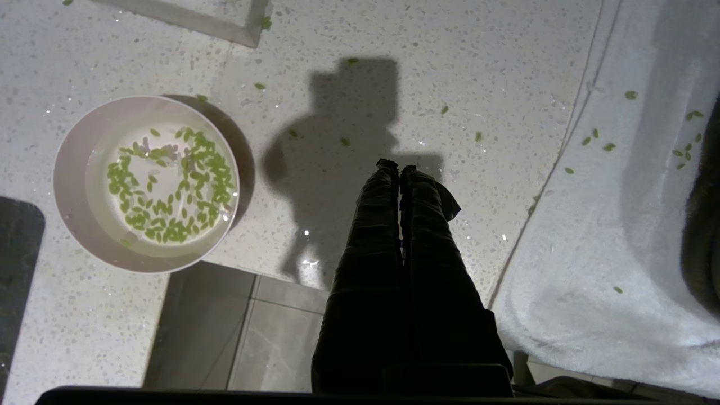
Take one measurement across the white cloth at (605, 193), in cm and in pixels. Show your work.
Physical size ≈ 30.4 cm
Edges: (605, 48), (605, 376)
Size in the image = 376 − 48 = 328 px
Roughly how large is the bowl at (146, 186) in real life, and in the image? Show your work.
Physical size ≈ 12.9 cm
Edges: (146, 96), (146, 272)
Size in the image = 272 − 96 = 176 px
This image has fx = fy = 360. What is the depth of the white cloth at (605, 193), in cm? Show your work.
Distance from the camera = focal length × physical size ÷ size in the image = 360 × 30.4 ÷ 328 = 33.4 cm
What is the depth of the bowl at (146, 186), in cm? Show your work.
Distance from the camera = focal length × physical size ÷ size in the image = 360 × 12.9 ÷ 176 = 26.4 cm
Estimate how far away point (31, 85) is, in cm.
28.8
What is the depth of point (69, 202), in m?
0.256
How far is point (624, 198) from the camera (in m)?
0.331
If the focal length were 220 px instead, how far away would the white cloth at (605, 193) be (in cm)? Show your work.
Distance from the camera = focal length × physical size ÷ size in the image = 220 × 30.4 ÷ 328 = 20.4 cm
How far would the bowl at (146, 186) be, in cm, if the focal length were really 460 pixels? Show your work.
Distance from the camera = focal length × physical size ÷ size in the image = 460 × 12.9 ÷ 176 = 33.7 cm
